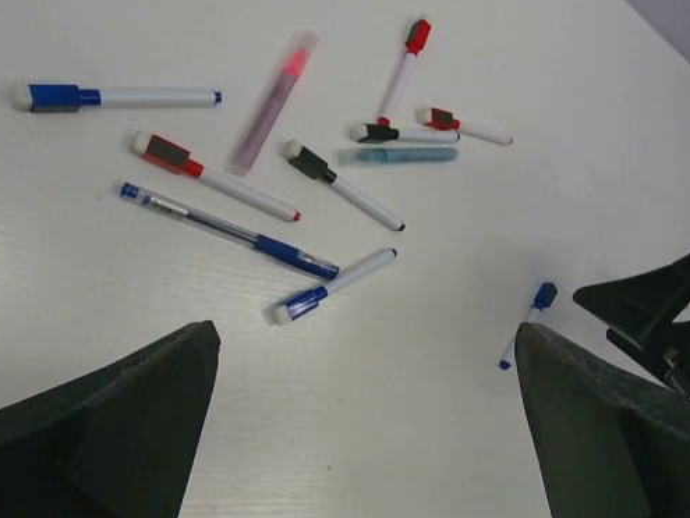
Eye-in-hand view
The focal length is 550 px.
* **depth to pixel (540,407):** 12.2 cm
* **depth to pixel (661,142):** 68.7 cm
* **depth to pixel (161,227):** 32.8 cm
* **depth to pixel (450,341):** 44.8 cm
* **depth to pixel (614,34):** 63.7 cm
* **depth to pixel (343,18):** 41.3 cm
